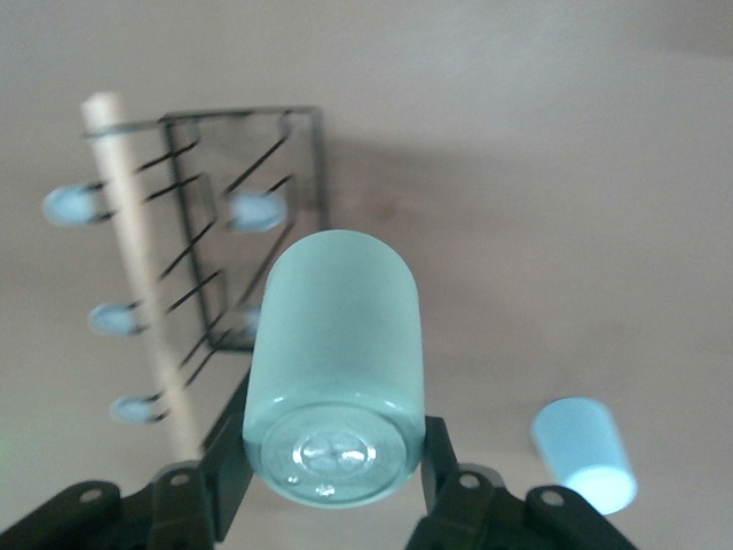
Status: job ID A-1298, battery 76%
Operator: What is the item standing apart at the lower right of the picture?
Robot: It is a light blue cup.
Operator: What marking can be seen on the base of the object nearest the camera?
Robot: Concentric circular rings
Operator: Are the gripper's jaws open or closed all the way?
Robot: The jaws are open, with a gap between them.
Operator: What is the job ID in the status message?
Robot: The job ID is A-1298.
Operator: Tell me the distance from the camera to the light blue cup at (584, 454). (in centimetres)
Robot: approximately 37.9 cm
